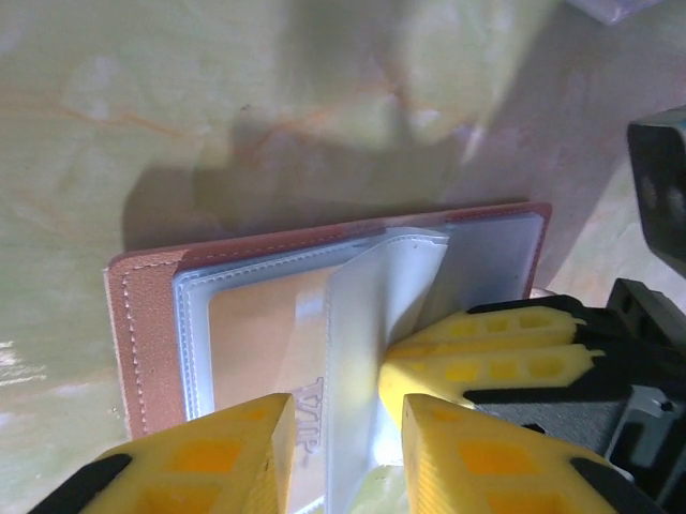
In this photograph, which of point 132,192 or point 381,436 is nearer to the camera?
point 132,192

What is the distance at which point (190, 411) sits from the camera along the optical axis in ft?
0.358

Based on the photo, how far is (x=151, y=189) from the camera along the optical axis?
92 mm

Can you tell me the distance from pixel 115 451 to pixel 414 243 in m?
0.092

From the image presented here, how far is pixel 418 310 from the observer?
0.143 m

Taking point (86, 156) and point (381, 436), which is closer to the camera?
point (86, 156)

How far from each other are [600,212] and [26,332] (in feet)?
0.758

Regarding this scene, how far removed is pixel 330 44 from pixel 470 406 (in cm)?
9.8

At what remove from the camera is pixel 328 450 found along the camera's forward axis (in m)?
0.136

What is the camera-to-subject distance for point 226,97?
94mm

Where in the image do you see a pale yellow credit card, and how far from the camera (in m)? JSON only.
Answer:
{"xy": [263, 321], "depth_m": 0.109}

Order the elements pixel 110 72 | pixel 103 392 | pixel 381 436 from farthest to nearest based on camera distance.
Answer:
pixel 381 436, pixel 103 392, pixel 110 72

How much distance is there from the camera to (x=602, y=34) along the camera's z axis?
0.526 ft

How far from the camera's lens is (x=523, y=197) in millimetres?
167

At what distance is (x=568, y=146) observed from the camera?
0.172 metres

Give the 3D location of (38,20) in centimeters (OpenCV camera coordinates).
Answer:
(-5.3, -4.1, 7.3)

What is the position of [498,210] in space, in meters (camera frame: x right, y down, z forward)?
(0.058, -0.017, 0.156)

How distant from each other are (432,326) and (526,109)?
0.085 metres
